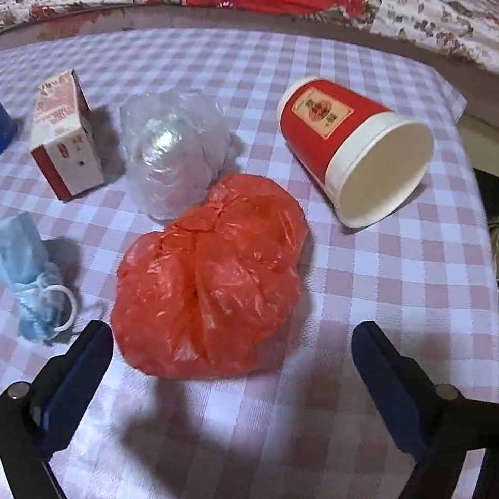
If the carton located at (67,142) were pushed to the right in the image, would it end up nearer the photo's centre?
=> Yes.
If this photo were cropped to just its left half, would most of the carton located at (67,142) survive the crop?
=> Yes.
If the red paper cup located at (357,153) tows the blue face mask located at (31,277) behind it, which way is the pair heading in the image, right or left?
=> Right.
From the camera's viewpoint, on which side of the blue face mask located at (31,277) is the red paper cup located at (357,153) located: left or right?
=> Right.
